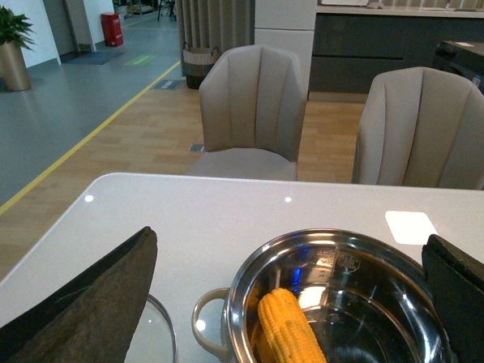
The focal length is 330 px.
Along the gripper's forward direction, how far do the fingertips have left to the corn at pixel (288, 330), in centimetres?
~13.2 cm
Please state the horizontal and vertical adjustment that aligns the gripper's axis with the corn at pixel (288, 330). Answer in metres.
right by 0.022 m; down by 0.240 m
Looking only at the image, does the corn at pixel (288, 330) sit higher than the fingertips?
no
